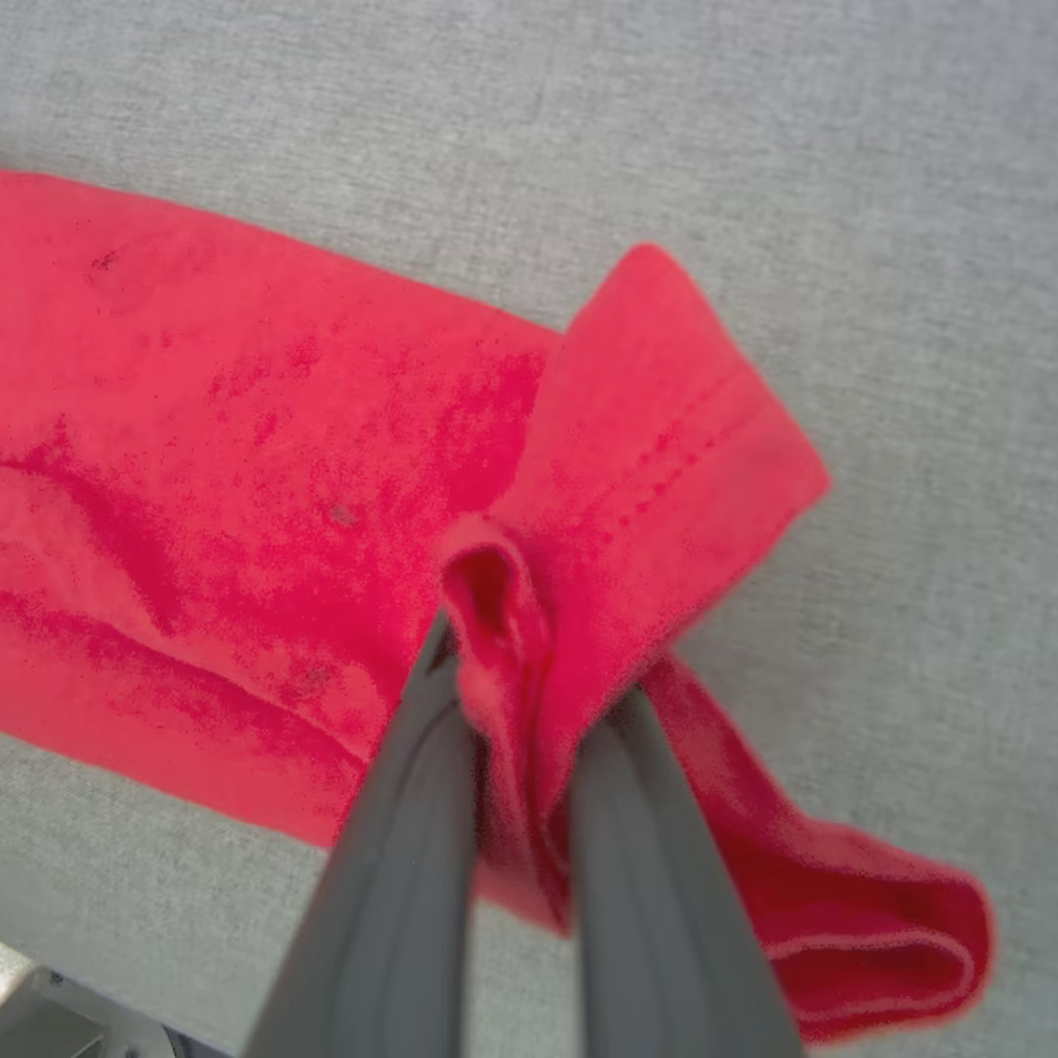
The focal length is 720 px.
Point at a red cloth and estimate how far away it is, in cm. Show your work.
Position in the image: (206, 450)
Edges: (170, 791), (363, 265)
Size in pixels = sqrt((363 - 170)^2 + (791 - 265)^2) = 560 px
Actual size: about 14.1 cm
Distance = focal length * actual size / size in pixels = 720 * 14.1 / 560 = 18.1 cm
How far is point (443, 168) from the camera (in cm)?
17.7
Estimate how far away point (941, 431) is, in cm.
15.5
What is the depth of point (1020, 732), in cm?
14.8
